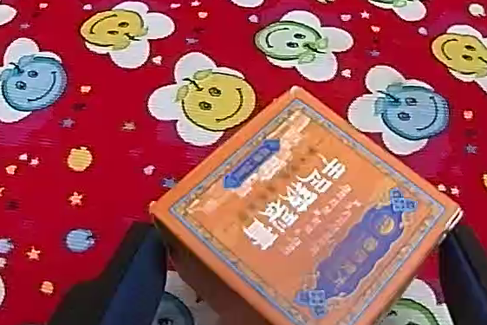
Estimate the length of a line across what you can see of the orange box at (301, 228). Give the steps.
True span ≈ 4.6 cm
Edge pixels: (214, 152), (390, 306)
Apparent span = sqrt((390 - 214)^2 + (306 - 152)^2) = 234 px
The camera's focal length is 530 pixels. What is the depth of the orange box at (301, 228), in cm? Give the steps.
Distance = focal length * true span / apparent span = 530 * 4.6 / 234 = 10.4 cm
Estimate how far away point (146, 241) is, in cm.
10.2
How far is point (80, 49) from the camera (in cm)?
19.9
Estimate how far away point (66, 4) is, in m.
0.215
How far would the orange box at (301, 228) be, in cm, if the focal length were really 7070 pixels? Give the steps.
Distance = focal length * true span / apparent span = 7070 * 4.6 / 234 = 139.0 cm
